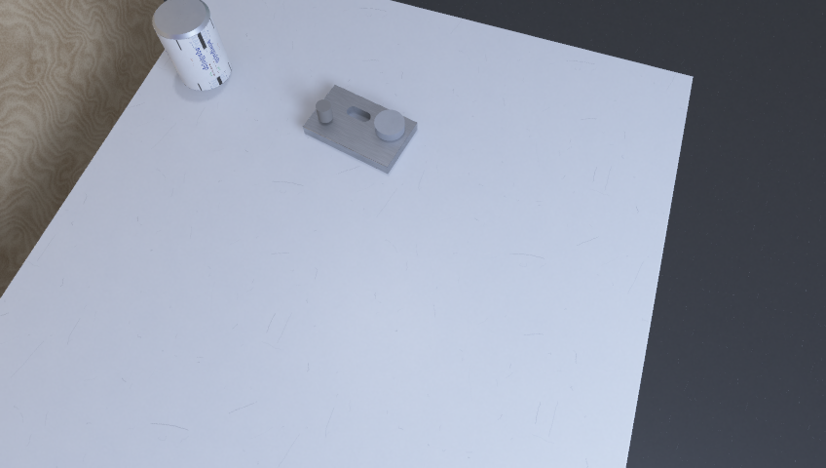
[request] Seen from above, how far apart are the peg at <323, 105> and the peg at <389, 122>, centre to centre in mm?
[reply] 90 mm
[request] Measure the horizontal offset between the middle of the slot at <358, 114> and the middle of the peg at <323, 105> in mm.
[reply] 45 mm
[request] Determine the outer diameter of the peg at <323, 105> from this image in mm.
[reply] 21 mm
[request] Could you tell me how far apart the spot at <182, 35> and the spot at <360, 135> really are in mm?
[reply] 255 mm
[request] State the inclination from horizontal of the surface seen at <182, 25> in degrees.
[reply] 0°
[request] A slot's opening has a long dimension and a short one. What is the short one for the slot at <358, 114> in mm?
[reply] 17 mm
